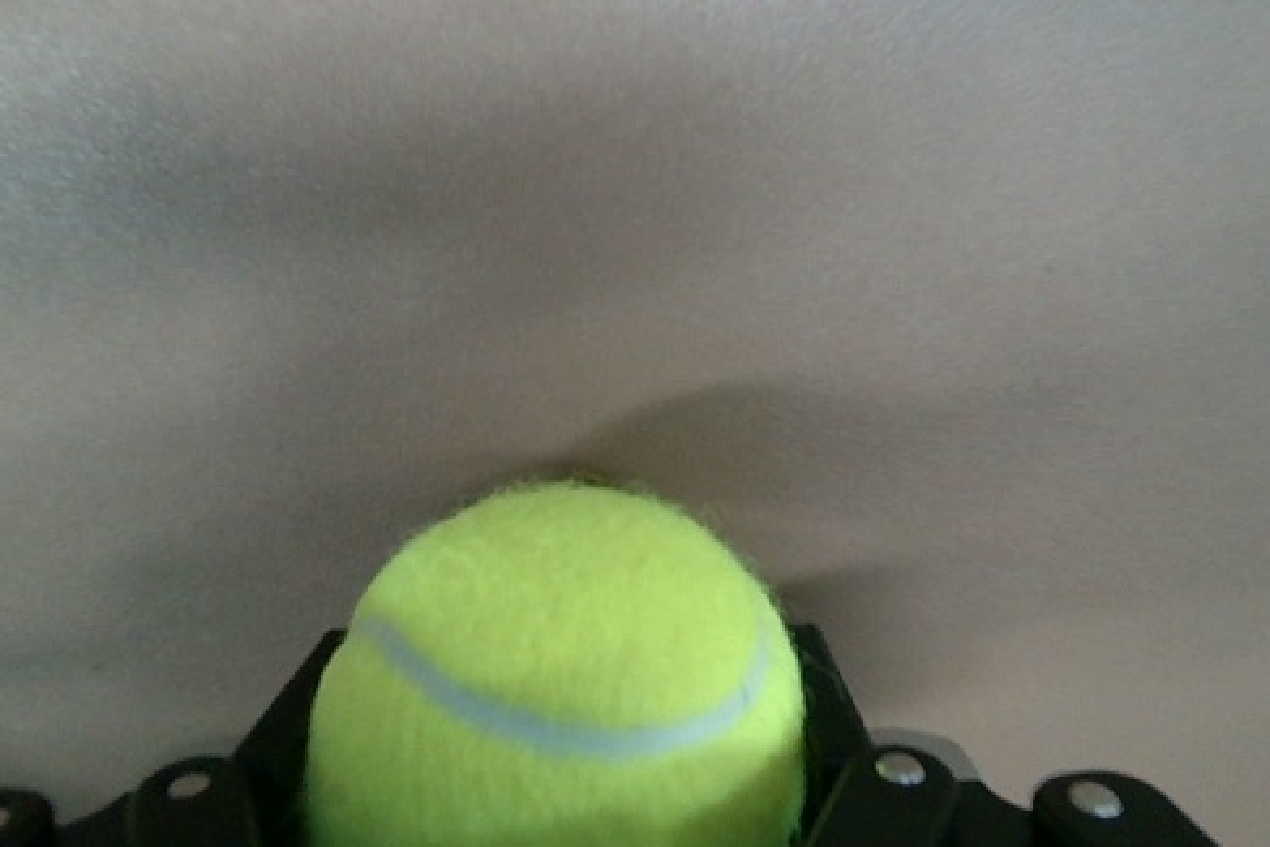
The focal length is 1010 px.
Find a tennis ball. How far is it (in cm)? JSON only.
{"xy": [556, 723], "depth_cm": 11.1}
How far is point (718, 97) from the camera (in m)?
0.147
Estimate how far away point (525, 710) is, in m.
0.112
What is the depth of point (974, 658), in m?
0.172
